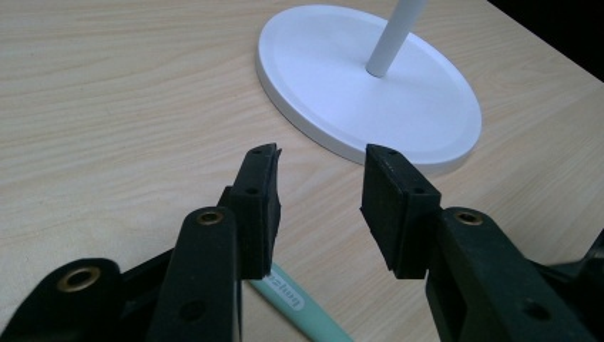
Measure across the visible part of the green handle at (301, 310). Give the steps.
True size ≈ 1.4 cm
Opposite edges: (291, 321), (312, 299)
Size in the image = √((312 - 291)² + (321 - 299)²) = 30 px
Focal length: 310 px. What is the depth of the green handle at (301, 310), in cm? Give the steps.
Distance = focal length × true size / size in the image = 310 × 1.4 / 30 = 14.5 cm
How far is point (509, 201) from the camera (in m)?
0.239
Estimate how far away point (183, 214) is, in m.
0.163
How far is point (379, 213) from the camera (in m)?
0.096
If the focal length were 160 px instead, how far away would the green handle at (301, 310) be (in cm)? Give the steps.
Distance = focal length × true size / size in the image = 160 × 1.4 / 30 = 7.5 cm
